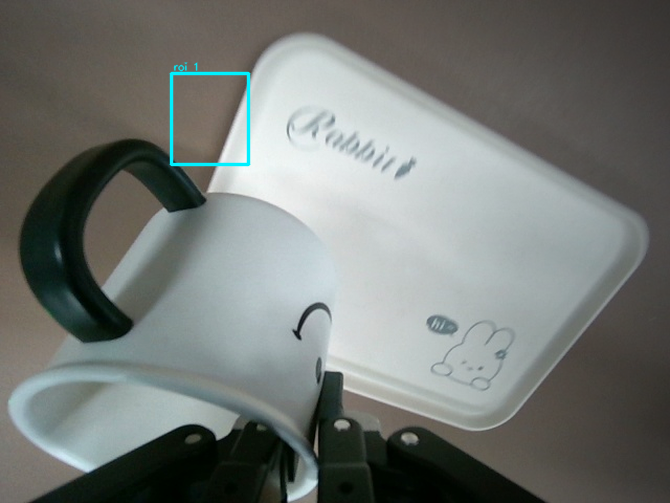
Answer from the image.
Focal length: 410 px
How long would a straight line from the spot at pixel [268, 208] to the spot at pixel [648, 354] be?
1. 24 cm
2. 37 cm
2. 37 cm
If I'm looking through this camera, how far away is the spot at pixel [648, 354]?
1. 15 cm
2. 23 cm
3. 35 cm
3. 35 cm
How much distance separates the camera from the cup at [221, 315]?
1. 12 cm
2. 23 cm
1. 12 cm
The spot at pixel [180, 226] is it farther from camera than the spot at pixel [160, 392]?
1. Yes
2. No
2. No
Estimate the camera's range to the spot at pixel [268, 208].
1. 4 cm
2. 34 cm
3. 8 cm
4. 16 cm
4. 16 cm
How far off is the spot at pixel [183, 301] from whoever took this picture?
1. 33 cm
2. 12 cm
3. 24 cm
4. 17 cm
2. 12 cm
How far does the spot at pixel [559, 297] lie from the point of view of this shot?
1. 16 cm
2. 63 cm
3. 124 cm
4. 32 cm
4. 32 cm
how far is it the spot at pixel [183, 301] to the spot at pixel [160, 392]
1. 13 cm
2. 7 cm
2. 7 cm
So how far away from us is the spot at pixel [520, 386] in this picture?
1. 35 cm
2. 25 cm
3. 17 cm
1. 35 cm
